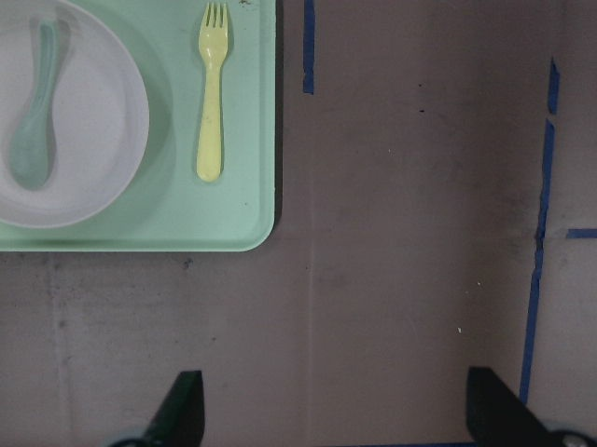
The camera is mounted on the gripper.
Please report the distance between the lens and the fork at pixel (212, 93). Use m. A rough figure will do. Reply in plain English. The z-distance from the camera to the fork at pixel (212, 93) is 0.39 meters.
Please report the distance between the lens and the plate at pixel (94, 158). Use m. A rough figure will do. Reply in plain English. The z-distance from the camera to the plate at pixel (94, 158) is 0.40 meters.
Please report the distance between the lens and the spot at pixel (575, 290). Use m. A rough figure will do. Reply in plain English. The z-distance from the camera to the spot at pixel (575, 290) is 0.45 meters.
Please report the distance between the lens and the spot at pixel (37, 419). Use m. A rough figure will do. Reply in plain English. The z-distance from the camera to the spot at pixel (37, 419) is 0.43 meters.
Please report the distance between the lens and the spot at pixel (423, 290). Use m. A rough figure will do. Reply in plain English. The z-distance from the camera to the spot at pixel (423, 290) is 0.44 meters.
